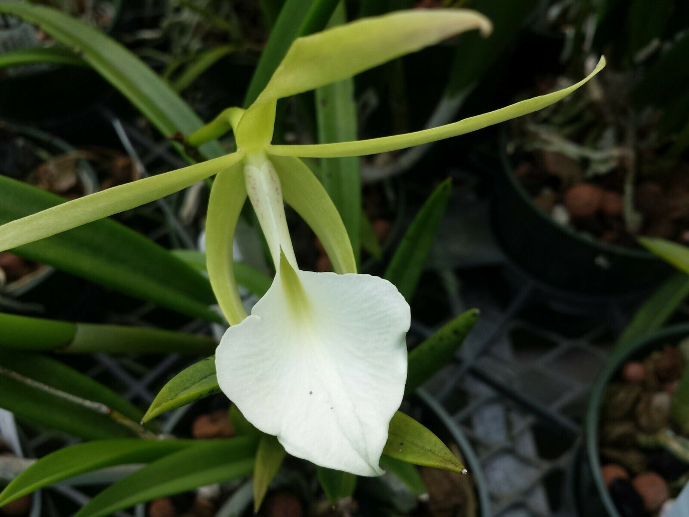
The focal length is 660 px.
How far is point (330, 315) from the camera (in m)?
0.135
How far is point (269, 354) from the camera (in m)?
0.131
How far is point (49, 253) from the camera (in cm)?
15.0
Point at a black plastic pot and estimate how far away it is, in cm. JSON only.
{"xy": [564, 247], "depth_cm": 26.5}
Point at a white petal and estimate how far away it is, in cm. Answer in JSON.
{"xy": [322, 367], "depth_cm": 13.0}
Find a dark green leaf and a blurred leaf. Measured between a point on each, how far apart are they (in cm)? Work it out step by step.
Dark green leaf: at (418, 242), depth ≈ 18.7 cm
Blurred leaf: at (340, 130), depth ≈ 19.5 cm
Offset across the image ≈ 4.0 cm
Depth offset = 19.5 - 18.7 = 0.8 cm
Total distance = sqrt(offset across the image^2 + depth offset^2) = sqrt(4.0^2 + 0.8^2) = 4.1 cm
